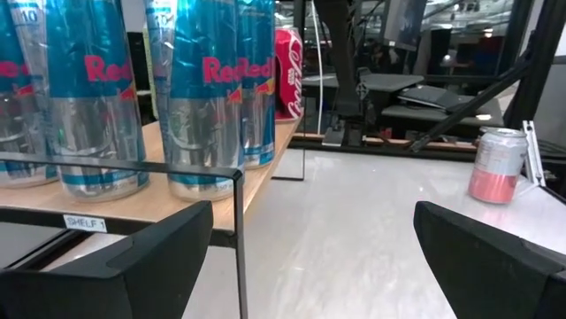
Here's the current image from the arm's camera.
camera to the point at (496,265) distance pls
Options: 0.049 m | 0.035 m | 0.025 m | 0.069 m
0.069 m
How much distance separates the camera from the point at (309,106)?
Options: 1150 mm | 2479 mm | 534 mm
1150 mm
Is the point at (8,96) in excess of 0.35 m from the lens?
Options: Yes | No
No
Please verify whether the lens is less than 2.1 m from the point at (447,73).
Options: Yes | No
No
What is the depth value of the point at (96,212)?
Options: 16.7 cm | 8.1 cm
16.7 cm
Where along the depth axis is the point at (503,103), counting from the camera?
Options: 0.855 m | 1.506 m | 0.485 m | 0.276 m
0.855 m
